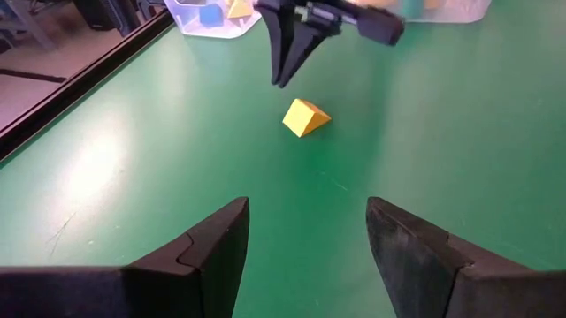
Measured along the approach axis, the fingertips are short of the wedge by 7in.
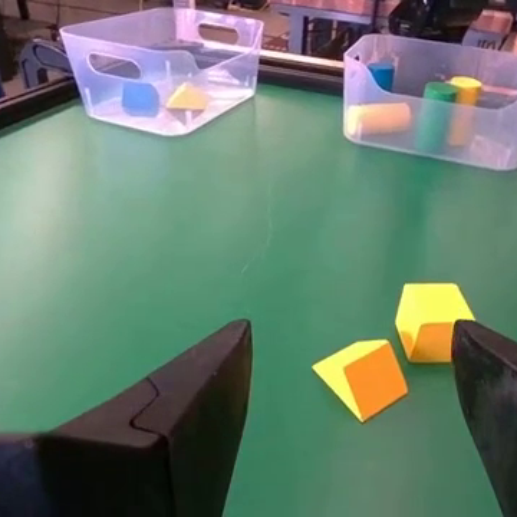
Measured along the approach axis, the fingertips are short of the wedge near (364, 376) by 4in.
